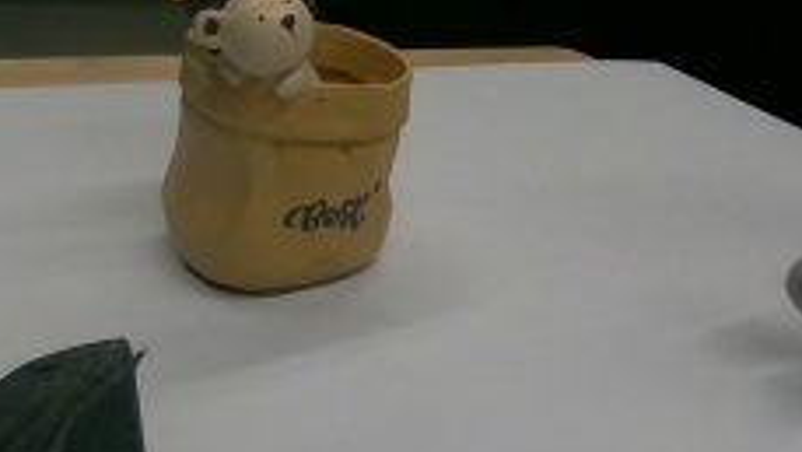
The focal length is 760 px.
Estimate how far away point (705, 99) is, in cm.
61.8
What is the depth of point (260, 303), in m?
0.27
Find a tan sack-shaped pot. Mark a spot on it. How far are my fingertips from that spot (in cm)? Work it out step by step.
Where the fingertips would meet: pixel (493, 384), depth ≈ 11.4 cm
Tan sack-shaped pot: pixel (281, 162), depth ≈ 24.2 cm
Ahead = object depth - fingertip depth = 24.2 - 11.4 = 12.8 cm
Right of the fingertips ≈ -5.6 cm
Down from the fingertips ≈ -6.2 cm
Distance = √(ahead² + right² + down²) = √(12.8² + (-5.6)² + (-6.2)²) = 15.3 cm
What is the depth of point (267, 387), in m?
0.23
